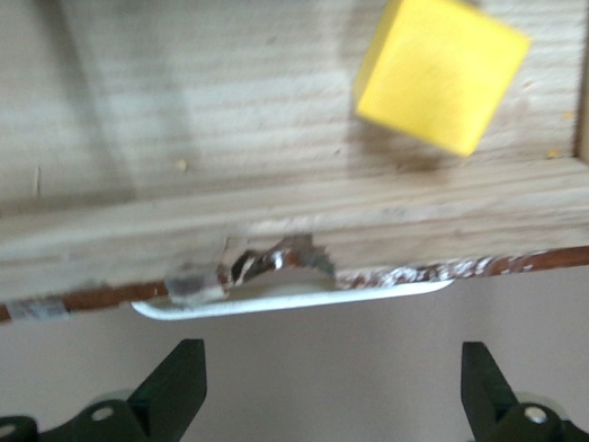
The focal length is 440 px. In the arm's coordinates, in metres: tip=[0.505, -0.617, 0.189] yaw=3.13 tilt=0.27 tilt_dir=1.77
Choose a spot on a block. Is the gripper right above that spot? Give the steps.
Block: pixel (440, 63)
Spot straight below the gripper: (333, 195)
Gap right in the image ≈ 0.056 m
Gap up in the image ≈ 0.104 m
Image right, in the arm's axes = (cos(yaw), sin(yaw)) = (cos(3.13), sin(3.13)) = (-1.000, 0.012)
Image up, in the arm's axes = (-sin(yaw), cos(yaw)) = (-0.012, -1.000)
Move = gap right × image right + gap up × image up = 0.056 × (-1.000, 0.012) + 0.104 × (-0.012, -1.000) = (-0.057, -0.103) m
New position = tip + move = (0.505, -0.617) + (-0.057, -0.103) = (0.448, -0.720) m
Length of the move = √((-0.057)² + (-0.103)²) = 0.118 m
Lined up (within 0.02 m)? 0.118 ≥ 0.02, so no
